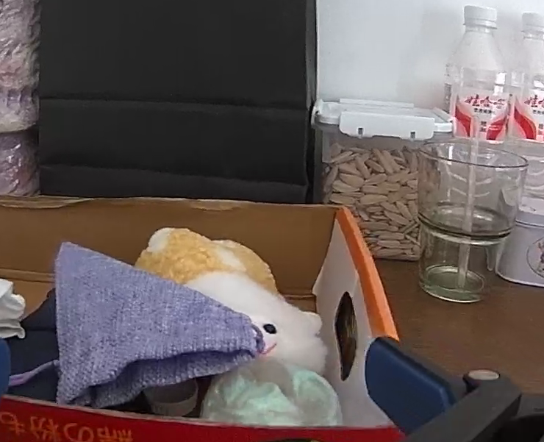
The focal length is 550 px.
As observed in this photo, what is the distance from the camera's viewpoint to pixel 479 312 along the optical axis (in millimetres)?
387

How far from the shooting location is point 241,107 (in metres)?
0.45

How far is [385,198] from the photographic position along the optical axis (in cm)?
45.5

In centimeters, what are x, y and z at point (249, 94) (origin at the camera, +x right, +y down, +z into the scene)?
(-1.7, -10.4, 44.3)

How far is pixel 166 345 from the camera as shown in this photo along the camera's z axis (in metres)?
0.20

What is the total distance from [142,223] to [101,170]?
13.7cm

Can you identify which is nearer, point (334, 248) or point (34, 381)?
point (34, 381)

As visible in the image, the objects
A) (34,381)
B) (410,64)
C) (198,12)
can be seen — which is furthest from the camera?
(410,64)

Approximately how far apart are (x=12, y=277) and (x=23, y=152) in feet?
0.61

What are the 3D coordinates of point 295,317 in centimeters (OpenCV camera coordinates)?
(1.2, 4.7, 26.5)

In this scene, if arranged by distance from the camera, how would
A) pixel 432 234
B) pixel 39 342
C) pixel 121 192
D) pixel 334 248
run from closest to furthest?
pixel 39 342 < pixel 334 248 < pixel 432 234 < pixel 121 192

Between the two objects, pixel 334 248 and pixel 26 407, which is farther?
pixel 334 248

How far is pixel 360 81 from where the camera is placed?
540 millimetres

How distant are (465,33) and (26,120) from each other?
438mm

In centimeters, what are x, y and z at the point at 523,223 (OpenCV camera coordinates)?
(20.9, 0.3, 41.9)

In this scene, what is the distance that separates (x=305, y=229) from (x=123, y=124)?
205mm

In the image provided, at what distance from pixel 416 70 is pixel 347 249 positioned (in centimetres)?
28.1

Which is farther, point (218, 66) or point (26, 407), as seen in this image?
point (218, 66)

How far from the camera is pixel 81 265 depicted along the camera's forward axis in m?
0.26

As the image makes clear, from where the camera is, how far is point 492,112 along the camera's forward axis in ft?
1.53

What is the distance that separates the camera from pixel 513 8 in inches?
19.22

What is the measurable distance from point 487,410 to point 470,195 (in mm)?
321

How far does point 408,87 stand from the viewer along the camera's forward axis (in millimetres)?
534
